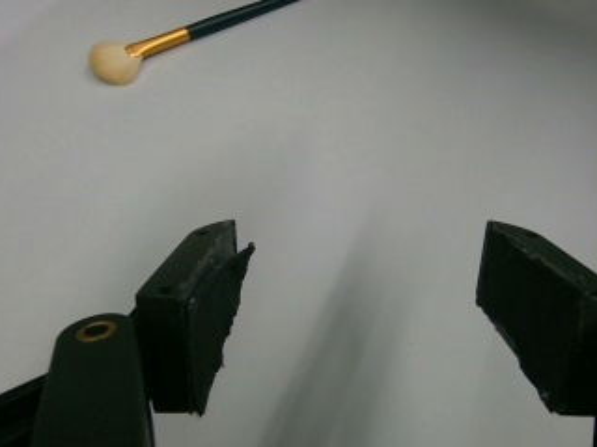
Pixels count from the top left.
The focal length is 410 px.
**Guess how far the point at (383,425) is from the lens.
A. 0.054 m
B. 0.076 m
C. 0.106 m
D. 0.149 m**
D.

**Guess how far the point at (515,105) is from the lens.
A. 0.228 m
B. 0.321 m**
A.

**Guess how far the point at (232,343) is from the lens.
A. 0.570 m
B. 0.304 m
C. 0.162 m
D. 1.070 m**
C.

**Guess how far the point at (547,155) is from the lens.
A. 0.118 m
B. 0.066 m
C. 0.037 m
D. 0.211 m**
D.

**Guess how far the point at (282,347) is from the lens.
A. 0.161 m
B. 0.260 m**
A.

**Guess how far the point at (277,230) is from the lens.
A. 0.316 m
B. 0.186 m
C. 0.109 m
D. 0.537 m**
B.

